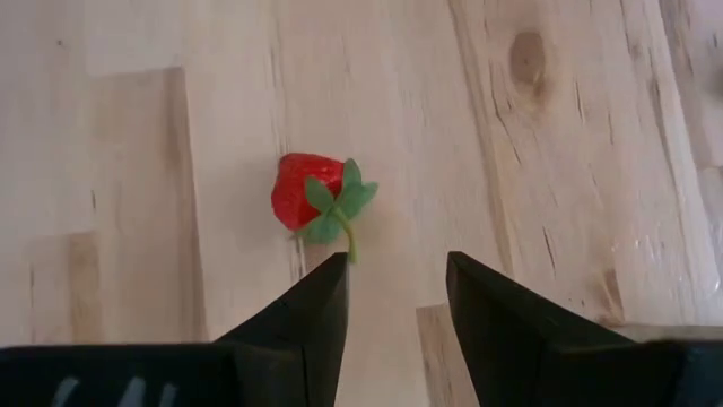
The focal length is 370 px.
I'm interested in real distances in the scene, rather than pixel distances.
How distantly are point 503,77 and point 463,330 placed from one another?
118 mm

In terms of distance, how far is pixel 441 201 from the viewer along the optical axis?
0.513 ft

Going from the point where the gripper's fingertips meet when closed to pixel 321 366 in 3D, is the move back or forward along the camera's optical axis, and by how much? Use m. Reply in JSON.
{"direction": "back", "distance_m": 0.040}

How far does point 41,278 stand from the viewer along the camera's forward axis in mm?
153

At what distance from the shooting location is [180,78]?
0.159 meters

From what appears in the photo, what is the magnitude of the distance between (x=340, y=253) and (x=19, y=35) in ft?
0.600

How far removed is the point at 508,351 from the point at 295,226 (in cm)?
8.7

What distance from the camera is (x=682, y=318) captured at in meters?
0.154

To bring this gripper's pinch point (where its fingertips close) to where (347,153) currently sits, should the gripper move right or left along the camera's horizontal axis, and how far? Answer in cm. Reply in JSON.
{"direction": "left", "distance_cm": 2.0}

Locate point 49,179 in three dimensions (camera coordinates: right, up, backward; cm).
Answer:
(-13.7, 1.1, -15.5)

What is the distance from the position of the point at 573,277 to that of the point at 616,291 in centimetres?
1.9

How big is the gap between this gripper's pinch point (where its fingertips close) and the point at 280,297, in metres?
0.045

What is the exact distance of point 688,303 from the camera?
155mm

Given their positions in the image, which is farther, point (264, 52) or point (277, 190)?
point (264, 52)

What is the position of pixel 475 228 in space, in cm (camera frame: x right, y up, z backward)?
(4.5, -1.1, -15.6)

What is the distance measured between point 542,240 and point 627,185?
4.5cm

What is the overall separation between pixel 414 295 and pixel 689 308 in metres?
0.118

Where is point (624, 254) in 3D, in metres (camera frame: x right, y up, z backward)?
(0.110, -0.022, -0.156)

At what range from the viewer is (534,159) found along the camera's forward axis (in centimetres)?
15.8

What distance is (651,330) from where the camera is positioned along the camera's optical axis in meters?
0.154

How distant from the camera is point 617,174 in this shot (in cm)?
15.8

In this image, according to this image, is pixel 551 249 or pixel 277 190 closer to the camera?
pixel 277 190

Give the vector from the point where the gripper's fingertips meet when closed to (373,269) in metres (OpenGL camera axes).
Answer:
(-0.008, -0.009, -0.045)

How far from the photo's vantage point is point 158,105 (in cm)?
15.8

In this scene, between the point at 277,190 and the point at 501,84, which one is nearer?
the point at 277,190
